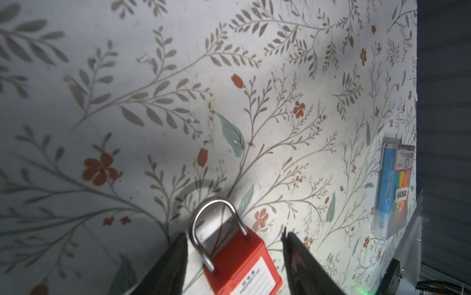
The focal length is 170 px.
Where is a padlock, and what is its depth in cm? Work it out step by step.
Location: (241, 272)
Endpoints: (204, 264), (259, 237)
Size in pixels = sqrt((259 - 204)^2 + (264 - 237)^2) = 61 px
True size ≈ 3.7 cm
Distance = focal length * true size / size in pixels = 170 * 3.7 / 61 = 10.3 cm
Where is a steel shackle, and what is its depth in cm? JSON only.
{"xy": [210, 201], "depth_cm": 10.3}
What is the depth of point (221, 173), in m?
0.107
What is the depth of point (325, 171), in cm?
17.3
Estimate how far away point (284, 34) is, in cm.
12.4
